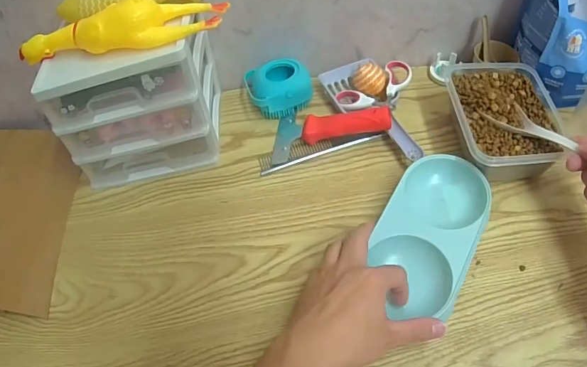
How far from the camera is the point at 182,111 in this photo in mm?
496

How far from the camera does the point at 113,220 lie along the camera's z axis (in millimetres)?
542

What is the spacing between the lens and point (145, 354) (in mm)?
438

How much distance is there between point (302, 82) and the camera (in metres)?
0.586

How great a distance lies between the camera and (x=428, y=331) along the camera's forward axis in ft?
1.209

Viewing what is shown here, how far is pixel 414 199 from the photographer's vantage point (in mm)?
459

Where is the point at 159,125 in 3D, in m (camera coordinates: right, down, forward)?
(-0.165, -0.070, 0.510)

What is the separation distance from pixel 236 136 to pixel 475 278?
0.360 metres

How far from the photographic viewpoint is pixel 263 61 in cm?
61.7

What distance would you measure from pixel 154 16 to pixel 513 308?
1.627 feet

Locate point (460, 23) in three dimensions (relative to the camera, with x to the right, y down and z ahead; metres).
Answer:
(0.227, -0.238, 0.573)

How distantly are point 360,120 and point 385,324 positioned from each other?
0.264m

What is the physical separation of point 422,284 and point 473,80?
280mm

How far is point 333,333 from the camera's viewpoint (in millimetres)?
331

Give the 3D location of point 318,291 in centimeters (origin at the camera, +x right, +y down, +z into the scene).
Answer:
(2.0, 9.1, 36.5)

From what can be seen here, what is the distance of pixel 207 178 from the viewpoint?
567 mm
